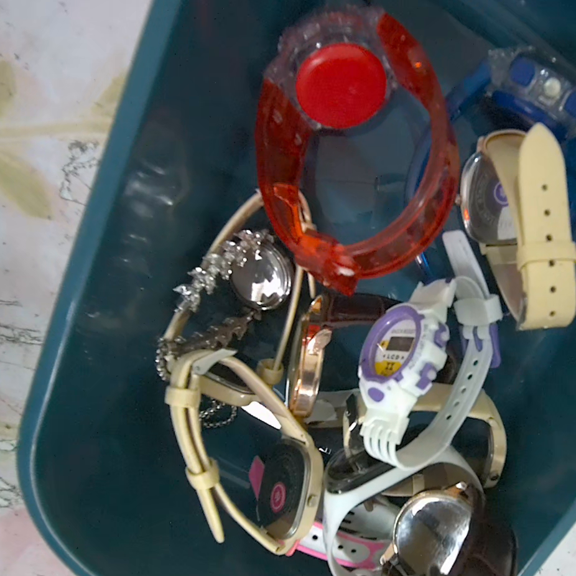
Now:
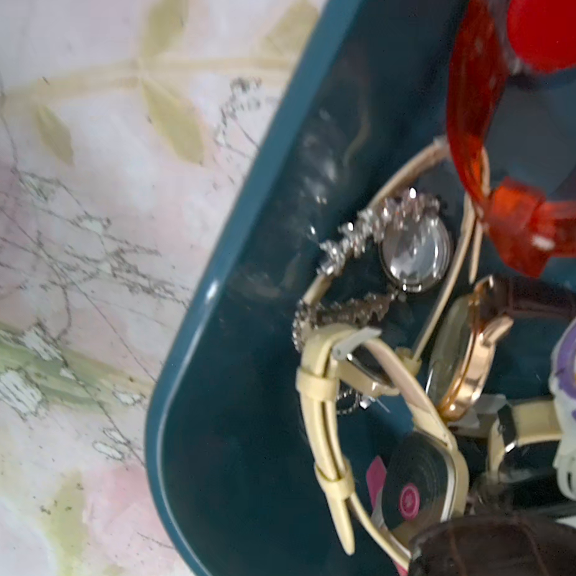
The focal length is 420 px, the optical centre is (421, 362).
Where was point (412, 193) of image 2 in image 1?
[248, 233]
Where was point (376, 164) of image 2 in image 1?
[208, 212]
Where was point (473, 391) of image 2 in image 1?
[311, 389]
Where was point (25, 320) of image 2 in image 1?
out of view
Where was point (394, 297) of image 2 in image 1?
[250, 317]
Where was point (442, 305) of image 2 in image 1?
[291, 319]
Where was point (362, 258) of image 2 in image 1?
[215, 293]
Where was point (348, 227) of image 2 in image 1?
[197, 270]
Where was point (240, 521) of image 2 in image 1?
[127, 532]
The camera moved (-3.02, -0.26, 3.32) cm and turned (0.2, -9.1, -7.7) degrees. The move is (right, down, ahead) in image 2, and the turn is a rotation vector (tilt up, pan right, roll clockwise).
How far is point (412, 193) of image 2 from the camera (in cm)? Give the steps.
Same point in image 1: (248, 233)
Lens distortion: small, but non-square pixels can throw off triangulation
Depth by eye ≈ 12.6 cm
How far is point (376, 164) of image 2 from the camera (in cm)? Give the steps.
Same point in image 1: (208, 212)
Lens distortion: small, but non-square pixels can throw off triangulation
Depth by eye ≈ 12.2 cm
